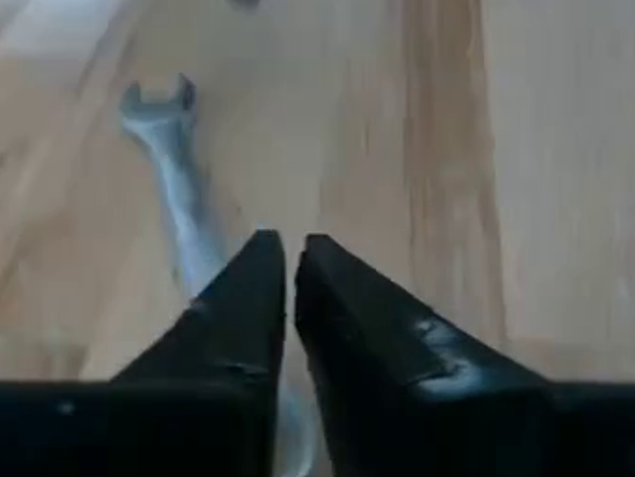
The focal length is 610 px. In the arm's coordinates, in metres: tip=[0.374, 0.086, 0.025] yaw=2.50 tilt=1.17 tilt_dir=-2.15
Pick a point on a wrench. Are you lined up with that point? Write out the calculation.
Wrench: at (159, 120)
Spot straight below the gripper: (304, 349)
Offset right in the image: about -0.038 m
Offset up in the image: about 0.078 m
Image right, in the arm's axes = (cos(yaw), sin(yaw)) = (cos(2.50), sin(2.50)) = (-0.801, 0.598)
Image up, in the arm's axes = (-sin(yaw), cos(yaw)) = (-0.598, -0.801)
Move = offset right * image right + offset up * image up = -0.038 * (-0.801, 0.598) + 0.078 * (-0.598, -0.801) = (-0.016, -0.085) m
Goal = tip + move = (0.374, 0.086) + (-0.016, -0.085) = (0.358, 0.001) m
Length of the move = sqrt((-0.016)^2 + (-0.085)^2) = 0.086 m
Lined up (within 0.02 m)? 0.086 >= 0.02, so no
